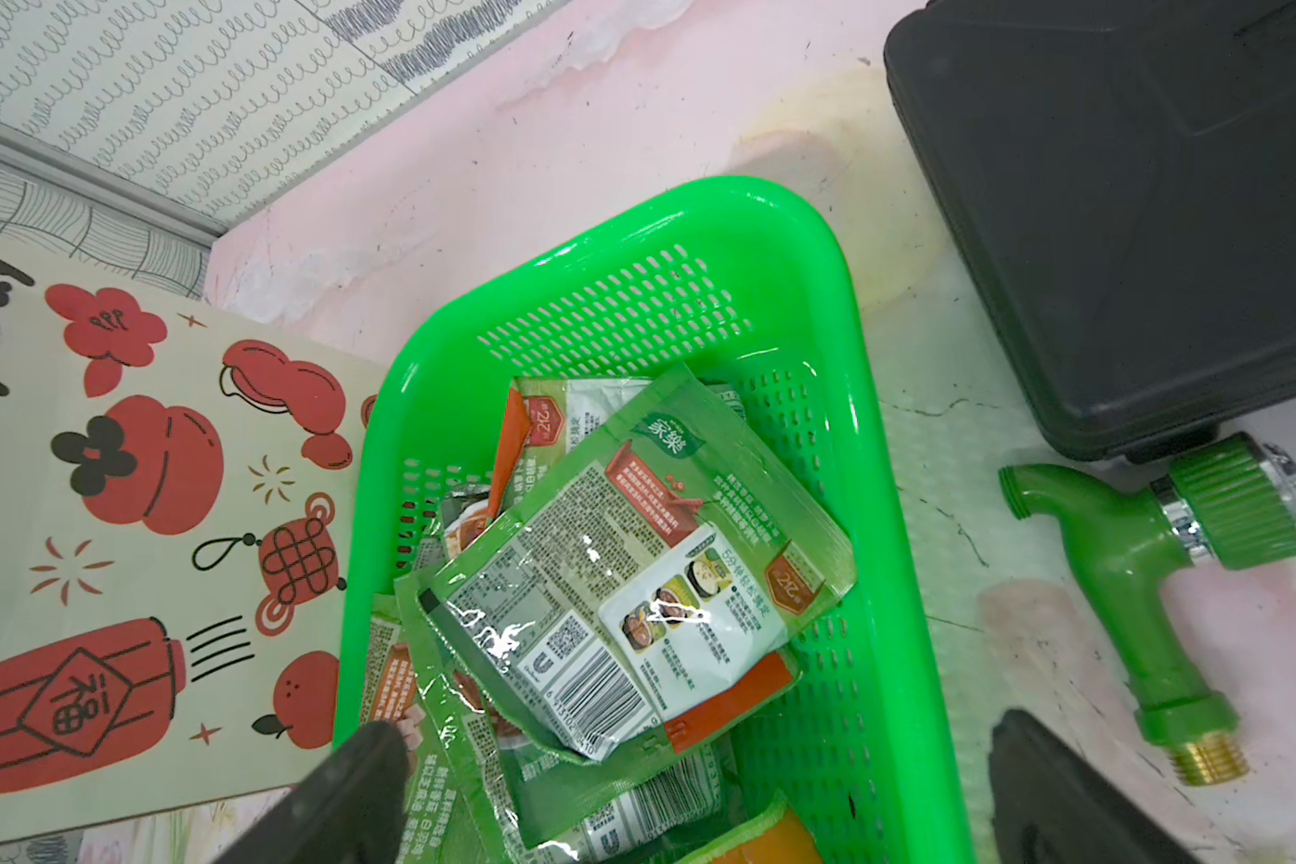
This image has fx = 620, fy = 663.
### If the camera were centred on the green tap fitting and should pan to centre the green packet at 626,603, which pan direction would be an error, left or right?
[A] right
[B] left
A

### In image terms, which way, right or left, should the gripper shift to go from the green tap fitting over to the green packet at 626,603?
[A] right
[B] left
B

### If you stood where the camera is, facing the same way, which way, right or left, would you turn your head to look straight at the black case at 1245,120?
[A] right
[B] left
A

